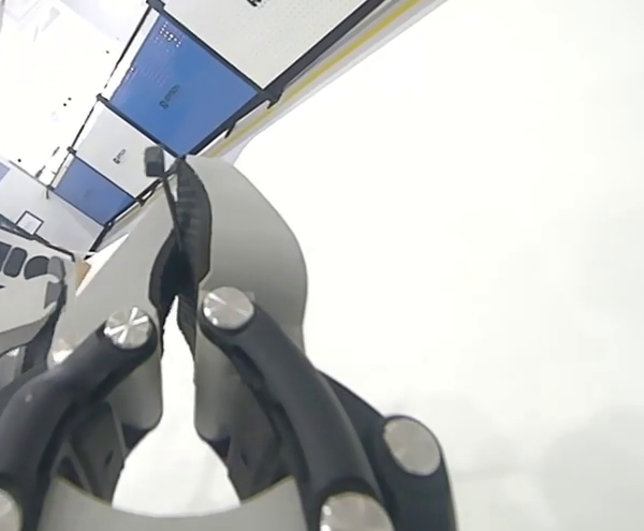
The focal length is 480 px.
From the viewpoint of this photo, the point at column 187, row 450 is 36.2 cm away.
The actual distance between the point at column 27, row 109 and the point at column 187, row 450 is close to 531.4 cm.
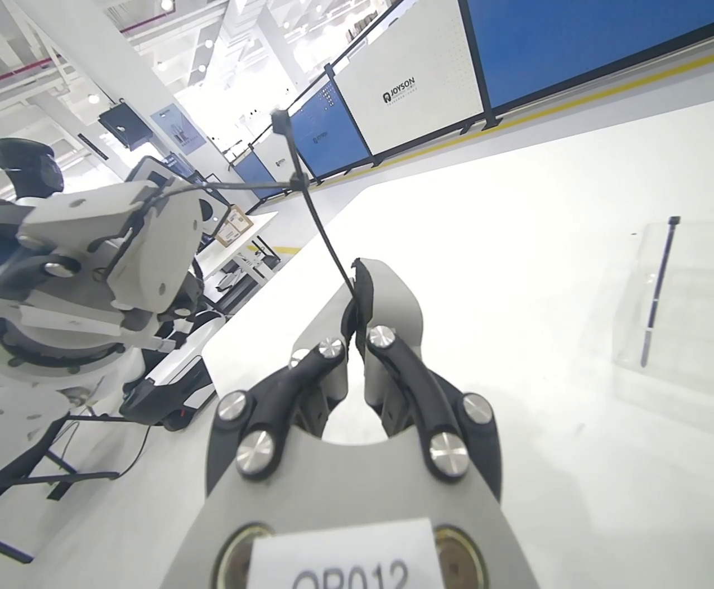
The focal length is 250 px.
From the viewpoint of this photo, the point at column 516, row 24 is 156.6 cm away.
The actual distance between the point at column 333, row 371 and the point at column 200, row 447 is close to 178.2 cm.
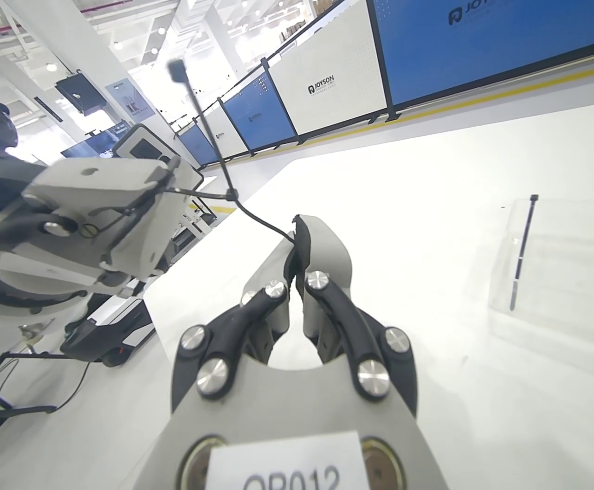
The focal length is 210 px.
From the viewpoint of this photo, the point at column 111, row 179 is 8.8 cm away.
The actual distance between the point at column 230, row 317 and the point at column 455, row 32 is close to 232.0 cm.
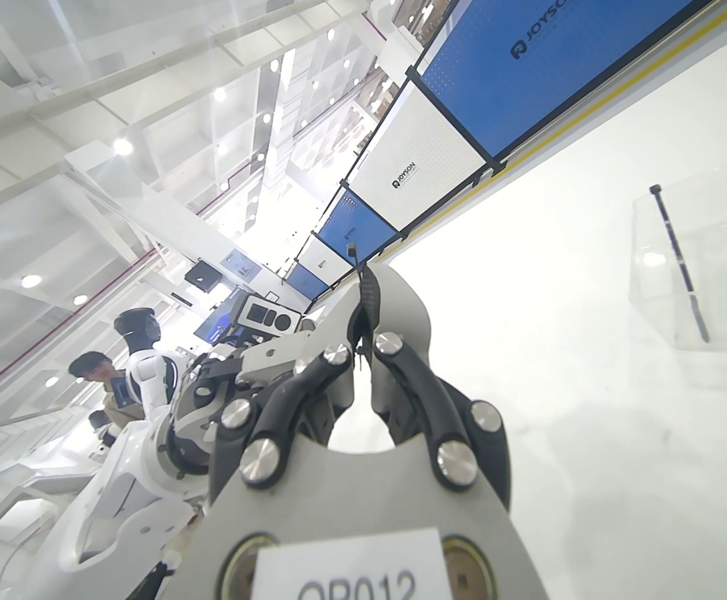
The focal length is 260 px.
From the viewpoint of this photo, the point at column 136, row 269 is 412.9 cm away.
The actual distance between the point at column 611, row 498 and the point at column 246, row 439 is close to 17.4 cm.
